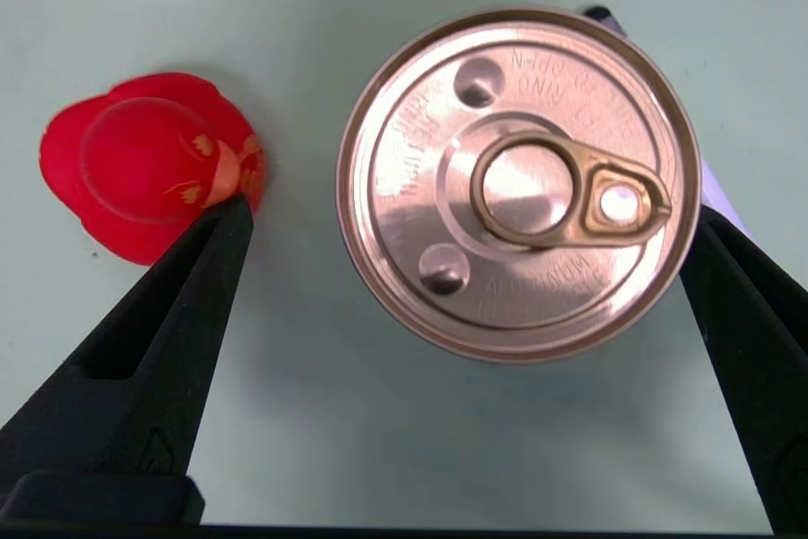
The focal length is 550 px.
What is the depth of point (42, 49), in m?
0.153
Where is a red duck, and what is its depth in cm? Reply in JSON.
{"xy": [147, 163], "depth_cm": 10.6}
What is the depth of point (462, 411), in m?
0.138
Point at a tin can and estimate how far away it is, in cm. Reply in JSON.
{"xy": [519, 185], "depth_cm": 10.4}
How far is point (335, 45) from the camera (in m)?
0.145
